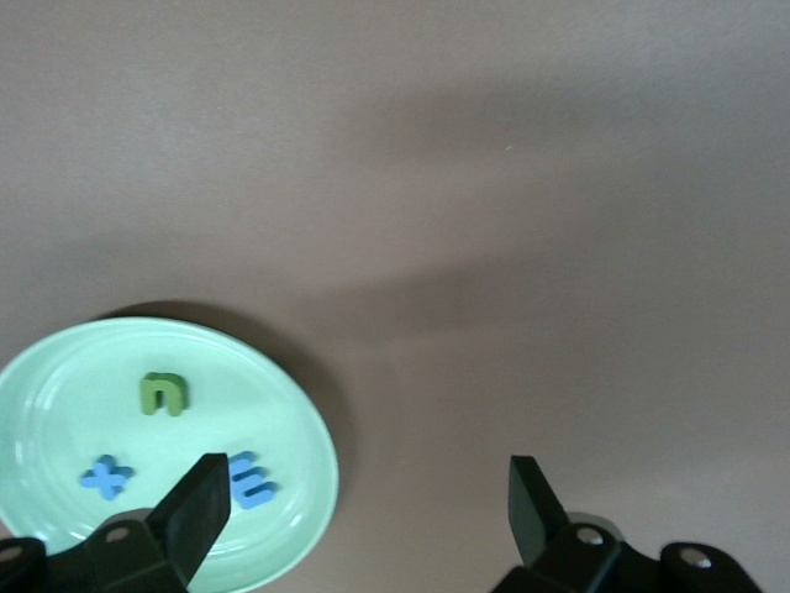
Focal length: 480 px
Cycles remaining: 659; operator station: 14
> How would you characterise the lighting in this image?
Somewhat dim, with soft shadows.
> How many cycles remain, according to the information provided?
There are 659 cycles remaining.
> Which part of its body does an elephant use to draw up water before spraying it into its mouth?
An elephant uses its trunk to draw up water.
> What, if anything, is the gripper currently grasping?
The gripper does not appear to be holding anything.
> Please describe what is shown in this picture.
A pale green plate holding one green and two blue letter-like or symbol-like pieces rests on a plain greyish surface, with two black gripper fingers visible at the bottom edge.
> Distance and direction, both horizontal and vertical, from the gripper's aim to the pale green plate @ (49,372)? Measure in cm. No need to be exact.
Left: 18 centimetres and up: 1 centimetre.
